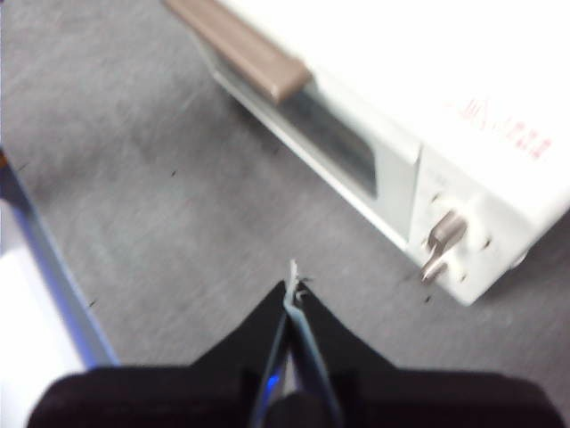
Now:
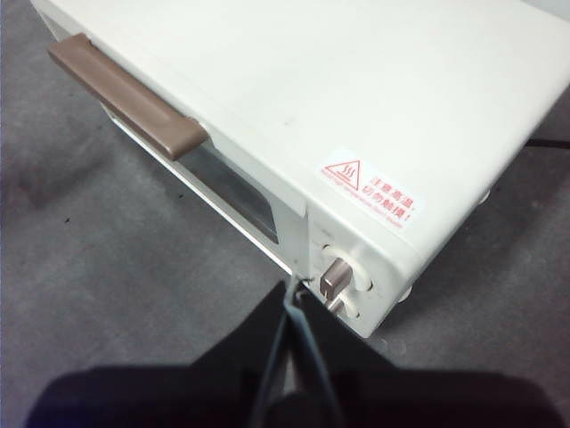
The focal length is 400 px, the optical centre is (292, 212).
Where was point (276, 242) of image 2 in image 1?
[375, 196]
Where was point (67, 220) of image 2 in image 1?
[173, 173]
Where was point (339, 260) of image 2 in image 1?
[452, 213]
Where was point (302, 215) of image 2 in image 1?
[413, 160]
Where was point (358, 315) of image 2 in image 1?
[463, 278]
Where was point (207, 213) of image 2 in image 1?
[301, 169]
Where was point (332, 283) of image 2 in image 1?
[442, 238]
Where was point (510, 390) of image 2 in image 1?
on the gripper
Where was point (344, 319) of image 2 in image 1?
[445, 283]
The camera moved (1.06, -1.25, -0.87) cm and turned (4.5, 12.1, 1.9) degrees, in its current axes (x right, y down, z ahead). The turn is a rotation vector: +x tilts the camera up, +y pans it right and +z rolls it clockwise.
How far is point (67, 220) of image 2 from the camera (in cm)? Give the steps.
Same point in image 1: (173, 173)
Lens distortion: small
Corrected for the turn = (173, 173) rotated by (-4.5, -12.1, -1.9) degrees = (73, 208)
Parallax in y = 208 - 220 = -12 px
Pixels from centre = 208 - 212 = -4 px
Depth = (focal length * move down - pixels from centre * move ahead) / parallax = (400 * (-1.25) - (-4) * (-0.87)) / (-12) = (-500 - 3.48) / (-12) = -503.48 / (-12) = 42.0 cm
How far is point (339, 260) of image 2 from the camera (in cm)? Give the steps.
Same point in image 1: (452, 213)
Lens distortion: small
Corrected for the turn = (452, 213) rotated by (-4.5, -12.1, -1.9) degrees = (361, 240)
Parallax in x = 361 - 339 = 22 px
Pixels from centre = 361 - 292 = 69 px
Depth = (focal length * move right - pixels from centre * move ahead) / parallax = (400 * 1.06 - 69 * (-0.87)) / 22 = (424 - (-60.03)) / 22 = 484.03 / 22 = 22.0 cm
